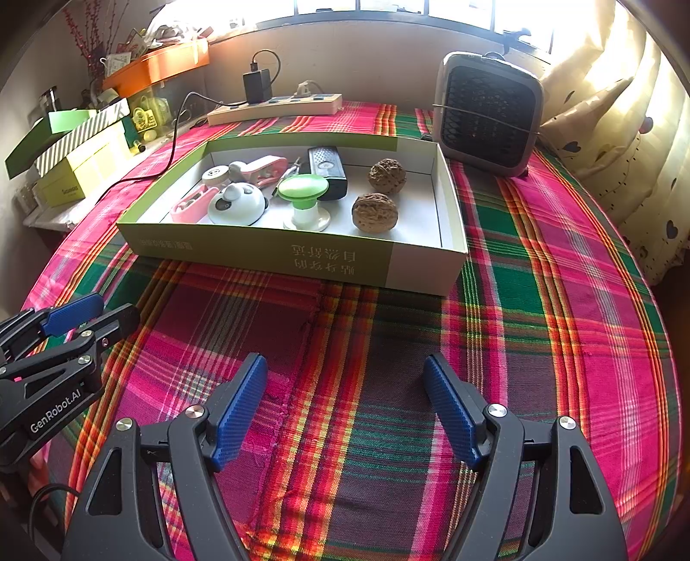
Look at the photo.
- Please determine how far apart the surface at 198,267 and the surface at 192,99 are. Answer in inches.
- 23.4 inches
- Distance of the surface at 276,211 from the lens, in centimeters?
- 19.3 centimeters
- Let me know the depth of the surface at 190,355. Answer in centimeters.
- 12.4 centimeters
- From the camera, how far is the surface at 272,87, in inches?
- 18.5 inches
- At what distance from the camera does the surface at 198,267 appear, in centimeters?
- 16.2 centimeters
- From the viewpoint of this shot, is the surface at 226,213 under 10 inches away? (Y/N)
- Y
